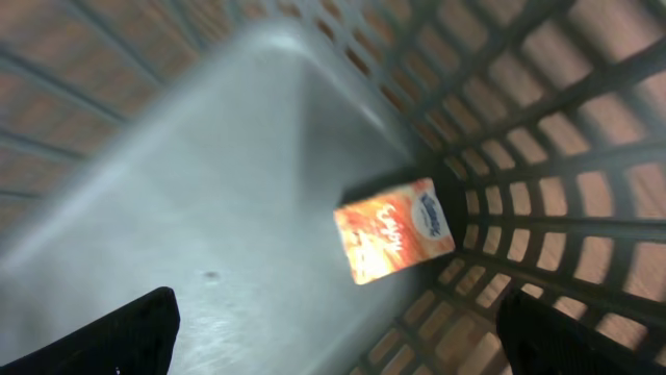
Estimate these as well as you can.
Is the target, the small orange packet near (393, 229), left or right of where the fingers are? right
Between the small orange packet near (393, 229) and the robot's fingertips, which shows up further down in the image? the robot's fingertips
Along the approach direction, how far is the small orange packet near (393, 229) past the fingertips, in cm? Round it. 12
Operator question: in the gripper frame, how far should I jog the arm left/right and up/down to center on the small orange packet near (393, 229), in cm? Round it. right: 4, down: 5
